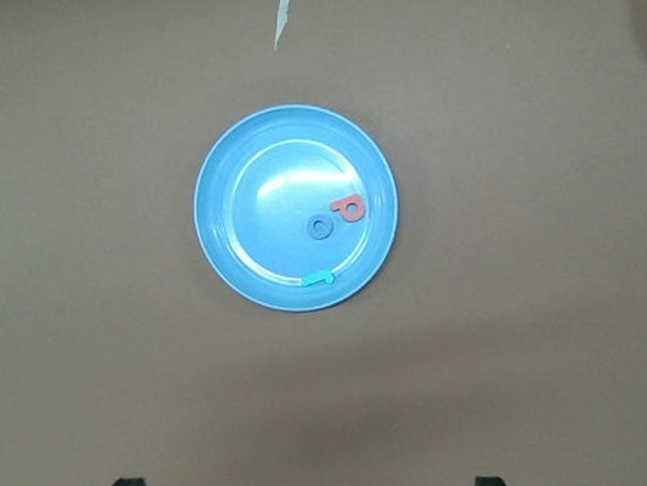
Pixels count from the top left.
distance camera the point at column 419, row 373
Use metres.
0.561 m
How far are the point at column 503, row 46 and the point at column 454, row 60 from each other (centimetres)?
5.0 cm
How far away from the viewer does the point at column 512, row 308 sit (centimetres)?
55.4 cm
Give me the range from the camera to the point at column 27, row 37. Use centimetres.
57.7 cm
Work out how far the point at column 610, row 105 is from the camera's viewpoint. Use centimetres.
54.4 cm
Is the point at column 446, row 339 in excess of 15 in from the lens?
Yes
